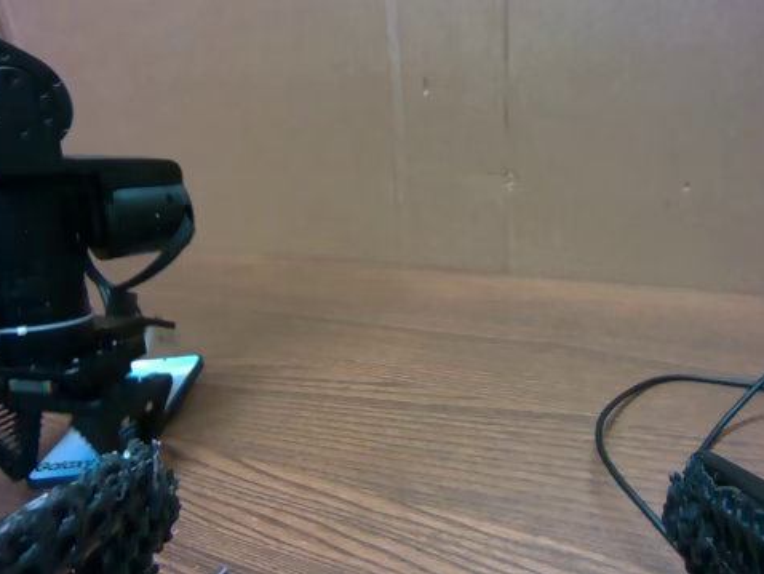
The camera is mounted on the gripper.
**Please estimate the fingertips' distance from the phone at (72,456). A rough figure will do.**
0.40 metres

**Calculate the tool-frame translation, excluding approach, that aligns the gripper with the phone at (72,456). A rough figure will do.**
left 0.27 metres / down 0.20 metres

